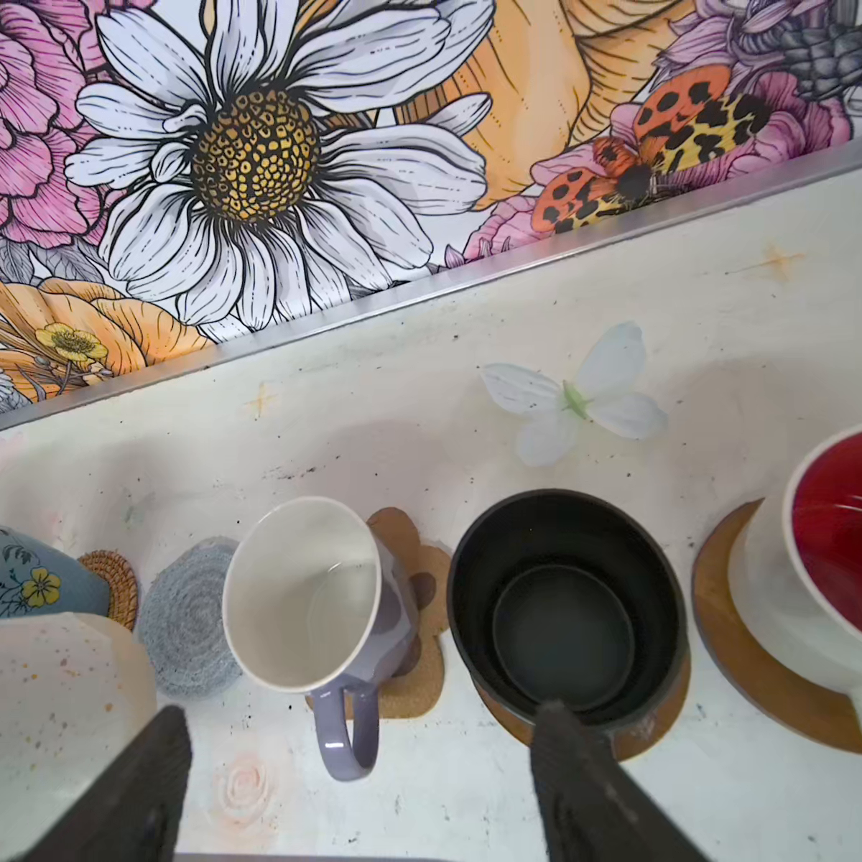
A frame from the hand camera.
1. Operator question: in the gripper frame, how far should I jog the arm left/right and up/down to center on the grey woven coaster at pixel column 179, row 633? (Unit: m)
Left: 0.129 m, down: 0.181 m.
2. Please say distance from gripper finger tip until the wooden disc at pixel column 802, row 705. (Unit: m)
0.239 m.
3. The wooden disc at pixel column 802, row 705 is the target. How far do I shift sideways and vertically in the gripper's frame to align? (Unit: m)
Right: 0.200 m, down: 0.101 m.
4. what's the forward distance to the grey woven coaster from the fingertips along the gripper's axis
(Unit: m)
0.203 m.
